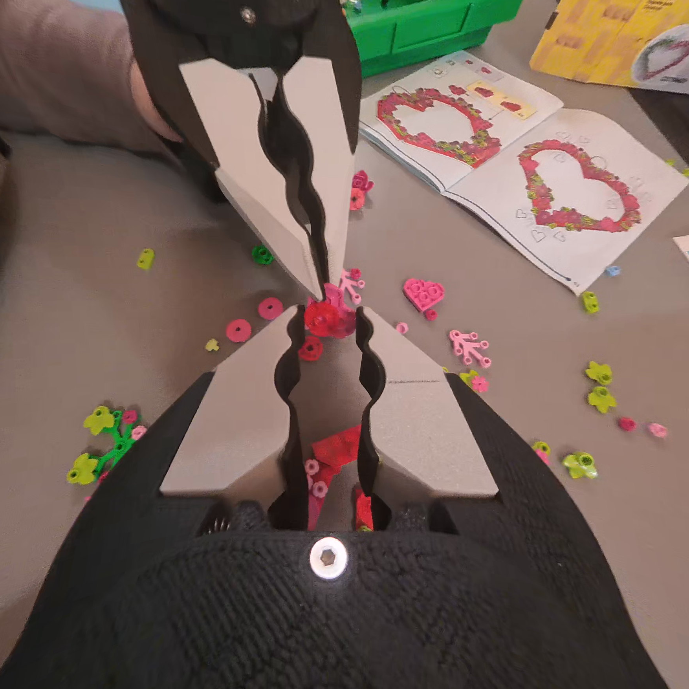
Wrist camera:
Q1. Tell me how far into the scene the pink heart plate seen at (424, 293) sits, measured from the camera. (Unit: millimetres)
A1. 214 mm

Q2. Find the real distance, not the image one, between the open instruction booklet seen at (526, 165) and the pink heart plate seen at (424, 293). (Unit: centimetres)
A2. 15.4 cm

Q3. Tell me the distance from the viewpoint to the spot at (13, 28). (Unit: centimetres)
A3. 19.2 cm

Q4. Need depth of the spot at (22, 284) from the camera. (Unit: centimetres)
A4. 20.3 cm

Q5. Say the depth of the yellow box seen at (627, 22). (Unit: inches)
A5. 10.9 in

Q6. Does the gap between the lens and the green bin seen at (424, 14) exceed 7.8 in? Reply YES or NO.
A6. YES

